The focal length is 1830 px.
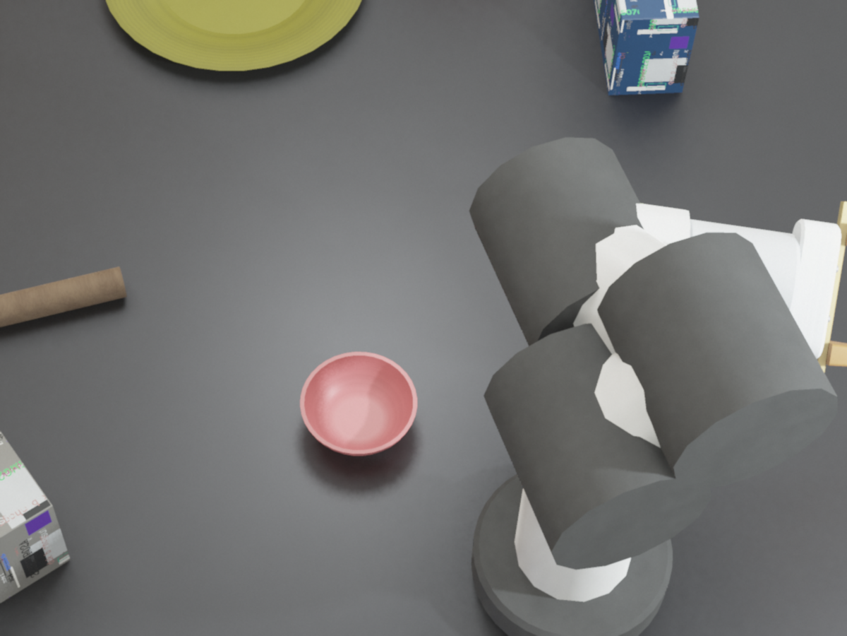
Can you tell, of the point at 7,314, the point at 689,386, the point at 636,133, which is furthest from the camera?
the point at 636,133

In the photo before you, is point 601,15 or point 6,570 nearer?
point 6,570

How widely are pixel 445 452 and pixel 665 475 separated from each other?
30.5 centimetres

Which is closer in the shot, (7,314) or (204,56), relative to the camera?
(7,314)

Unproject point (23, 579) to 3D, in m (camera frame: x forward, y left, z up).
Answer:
(1.313, 0.288, -0.188)

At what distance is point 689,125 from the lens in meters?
1.567

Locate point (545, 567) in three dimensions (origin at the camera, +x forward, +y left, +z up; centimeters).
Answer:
(126.2, -8.5, -17.2)

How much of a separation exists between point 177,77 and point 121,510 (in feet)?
1.363

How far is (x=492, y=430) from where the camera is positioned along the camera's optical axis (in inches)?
55.26

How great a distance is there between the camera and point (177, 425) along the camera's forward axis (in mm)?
1399

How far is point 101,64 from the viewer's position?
5.204ft

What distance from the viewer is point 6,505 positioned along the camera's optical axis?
126.0cm

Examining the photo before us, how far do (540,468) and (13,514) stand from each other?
375 millimetres

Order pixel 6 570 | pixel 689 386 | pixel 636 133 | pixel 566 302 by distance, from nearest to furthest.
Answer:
pixel 689 386
pixel 566 302
pixel 6 570
pixel 636 133

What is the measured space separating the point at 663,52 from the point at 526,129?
0.131m

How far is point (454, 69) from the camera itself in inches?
62.72

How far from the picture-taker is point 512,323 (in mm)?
1456

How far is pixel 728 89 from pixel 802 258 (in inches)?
15.71

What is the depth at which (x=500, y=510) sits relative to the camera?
132.8 centimetres

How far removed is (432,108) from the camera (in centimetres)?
157.0

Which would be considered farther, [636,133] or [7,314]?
[636,133]

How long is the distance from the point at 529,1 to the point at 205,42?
0.959 feet

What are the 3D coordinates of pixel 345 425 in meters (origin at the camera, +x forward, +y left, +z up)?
(1.398, 0.060, -0.082)
